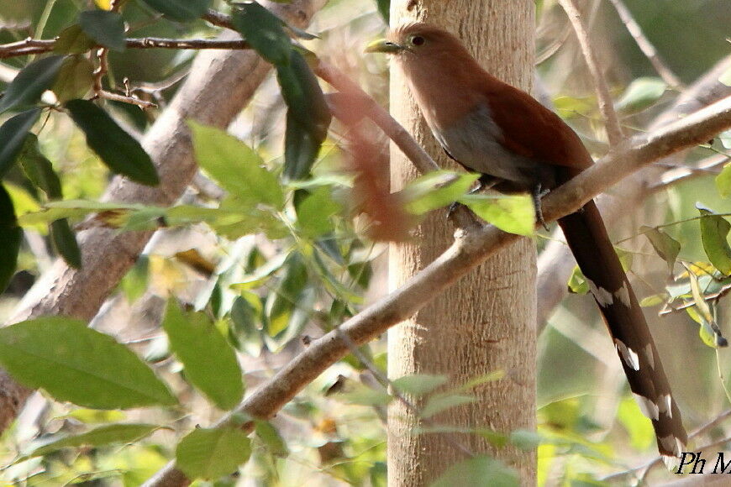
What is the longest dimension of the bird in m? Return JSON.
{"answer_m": 0.48}
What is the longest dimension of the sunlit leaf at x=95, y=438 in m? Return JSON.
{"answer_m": 0.09}
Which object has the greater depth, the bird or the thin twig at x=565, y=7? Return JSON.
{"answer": "bird"}
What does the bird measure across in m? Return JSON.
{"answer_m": 0.10}
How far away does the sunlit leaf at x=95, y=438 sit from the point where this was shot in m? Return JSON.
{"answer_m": 0.77}
